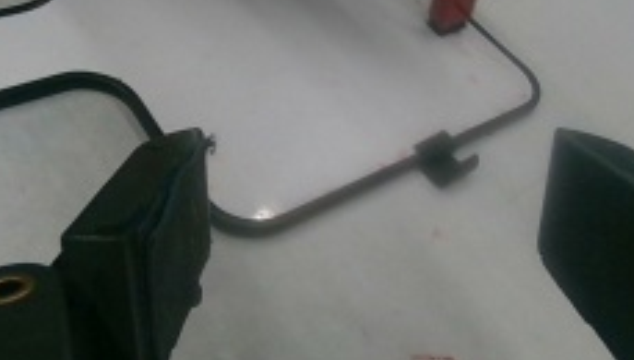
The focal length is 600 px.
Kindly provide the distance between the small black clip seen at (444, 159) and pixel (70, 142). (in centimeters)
12.6 cm
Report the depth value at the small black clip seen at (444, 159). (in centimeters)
21.6 cm
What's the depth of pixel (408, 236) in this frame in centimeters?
19.7 cm
